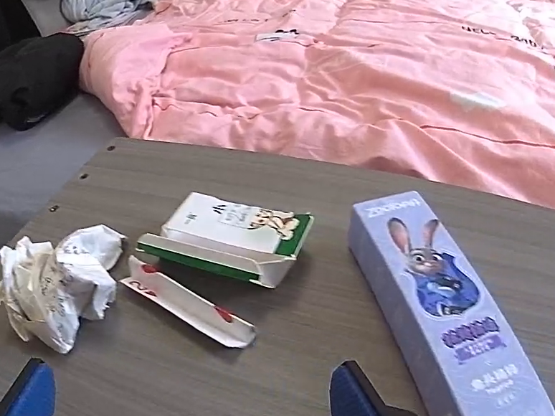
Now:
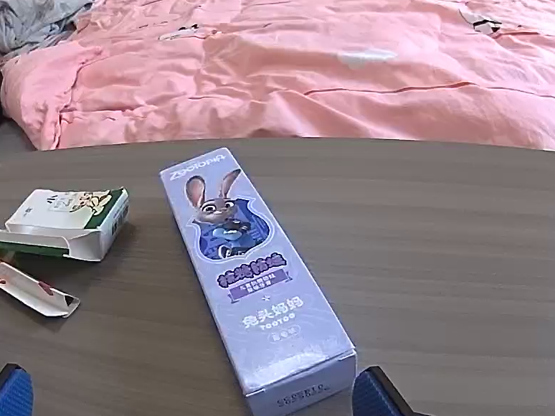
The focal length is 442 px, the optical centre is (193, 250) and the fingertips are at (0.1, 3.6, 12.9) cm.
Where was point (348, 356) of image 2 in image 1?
out of view
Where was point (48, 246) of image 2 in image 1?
[230, 266]
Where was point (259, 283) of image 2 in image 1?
[480, 346]
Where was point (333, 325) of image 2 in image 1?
[541, 394]
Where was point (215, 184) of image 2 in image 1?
[417, 232]
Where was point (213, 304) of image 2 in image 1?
[442, 363]
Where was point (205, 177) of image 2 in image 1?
[405, 222]
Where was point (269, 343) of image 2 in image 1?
[495, 407]
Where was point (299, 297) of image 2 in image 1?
[513, 364]
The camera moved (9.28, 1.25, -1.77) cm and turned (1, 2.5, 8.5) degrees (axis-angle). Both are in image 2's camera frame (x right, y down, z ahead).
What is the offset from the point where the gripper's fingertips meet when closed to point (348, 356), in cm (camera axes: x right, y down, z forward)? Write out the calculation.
Match in image 1: out of view, so can't triangulate
Depth by eye ~ 14.6 cm
Right of the camera ~ 5.5 cm
Down from the camera ~ 3.7 cm
From the fingertips = (right, down, depth) - fingertips = (5.5, 3.7, 14.6) - (0.1, 3.6, 12.9) = (5.4, 0.1, 1.7) cm
Between the fingers? no
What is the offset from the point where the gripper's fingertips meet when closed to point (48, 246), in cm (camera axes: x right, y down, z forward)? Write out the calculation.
Match in image 1: (230, 266)
Lens distortion: small
Corrected for the turn = (230, 266) rotated by (-1, -2.5, -8.5) degrees = (213, 269)
Disparity in x = 213 - 48 = 165 px
Pixels from centre = 213 - 193 = 20 px
Depth = (focal length * move right - pixels from centre * move ahead) / disparity = (442 * 9.28 - 20 * (-1.77)) / 165 = (4101.76 - (-35.4)) / 165 = 4137.16 / 165 = 25.1 cm
Right of the camera ~ -8.6 cm
Down from the camera ~ -0.3 cm
From the fingertips = (right, down, depth) - fingertips = (-8.6, -0.3, 25.1) - (0.1, 3.6, 12.9) = (-8.7, -3.9, 12.2) cm
Between the fingers? no
